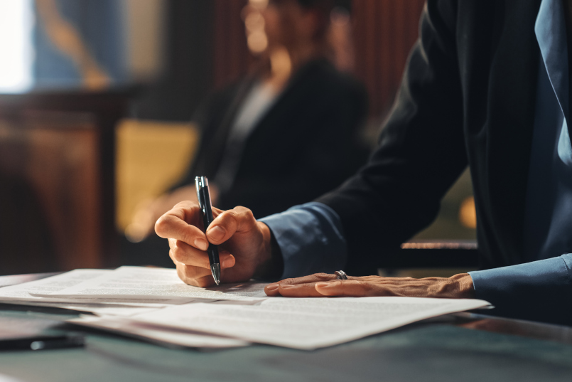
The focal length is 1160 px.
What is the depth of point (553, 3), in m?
1.197
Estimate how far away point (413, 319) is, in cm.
88.1
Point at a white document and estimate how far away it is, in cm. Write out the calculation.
Position in the image: (305, 317)
Edges: (133, 319), (489, 304)
Size in pixels = √((489 - 133)² + (319 - 304)²) = 356 px
Physical size ≈ 27.3 cm
Distance from the camera = focal length × physical size / size in pixels = 1160 × 27.3 / 356 = 89.0 cm
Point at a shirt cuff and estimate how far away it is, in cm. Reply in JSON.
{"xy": [545, 292], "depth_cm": 103.4}
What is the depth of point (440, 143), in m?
1.329
